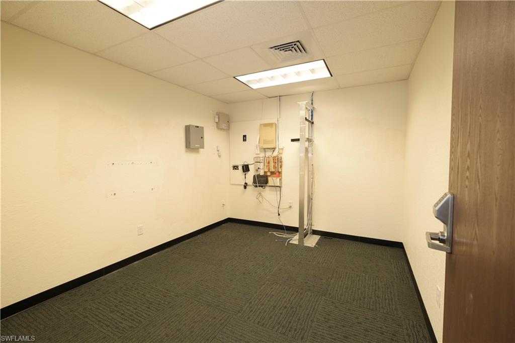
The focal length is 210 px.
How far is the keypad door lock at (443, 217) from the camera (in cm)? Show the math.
Edges: (446, 192), (442, 251)
Actual size ≈ 23.4 cm
Size in pixels = √((446 − 442)² + (251 − 192)²) = 59 px
Distance = focal length × actual size ÷ size in pixels = 210 × 23.4 ÷ 59 = 83.3 cm
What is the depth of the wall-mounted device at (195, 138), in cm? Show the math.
Edges: (194, 124), (194, 149)
Actual size ≈ 40.4 cm
Size in pixels = 149 − 124 = 25 px
Distance = focal length × actual size ÷ size in pixels = 210 × 40.4 ÷ 25 = 339.4 cm
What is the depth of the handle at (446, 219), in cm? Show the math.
Edges: (446, 192), (444, 252)
Actual size ≈ 23.6 cm
Size in pixels = √((446 − 444)² + (252 − 192)²) = 60 px
Distance = focal length × actual size ÷ size in pixels = 210 × 23.6 ÷ 60 = 82.6 cm
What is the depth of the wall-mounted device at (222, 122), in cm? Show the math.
Edges: (222, 112), (222, 129)
Actual size ≈ 33.9 cm
Size in pixels = 129 − 112 = 17 px
Distance = focal length × actual size ÷ size in pixels = 210 × 33.9 ÷ 17 = 418.8 cm
